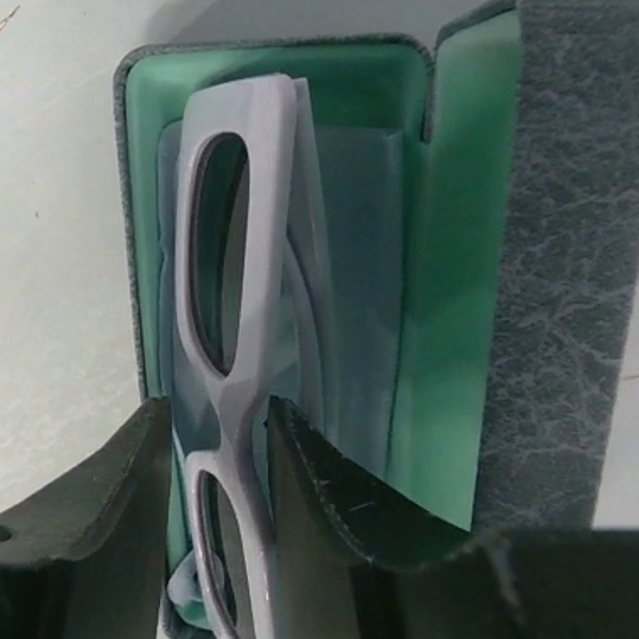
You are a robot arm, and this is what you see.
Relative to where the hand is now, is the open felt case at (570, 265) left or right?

right

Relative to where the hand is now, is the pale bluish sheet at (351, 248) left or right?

right

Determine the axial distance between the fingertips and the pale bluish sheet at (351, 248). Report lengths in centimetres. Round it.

3 cm

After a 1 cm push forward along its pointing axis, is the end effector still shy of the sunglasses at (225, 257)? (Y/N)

Y

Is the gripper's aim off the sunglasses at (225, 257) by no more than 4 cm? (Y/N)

Y

